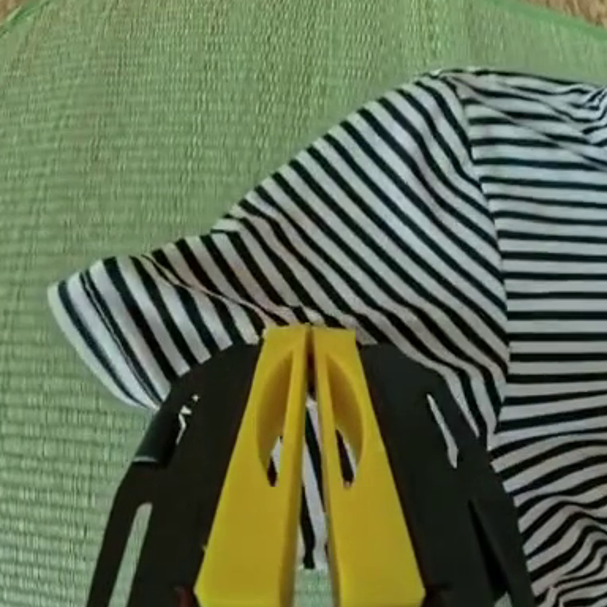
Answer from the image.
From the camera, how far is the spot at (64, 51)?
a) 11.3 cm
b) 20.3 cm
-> b) 20.3 cm
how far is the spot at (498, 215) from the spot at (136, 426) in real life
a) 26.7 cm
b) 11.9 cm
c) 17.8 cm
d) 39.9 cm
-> c) 17.8 cm
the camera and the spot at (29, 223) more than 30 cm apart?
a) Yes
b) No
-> b) No
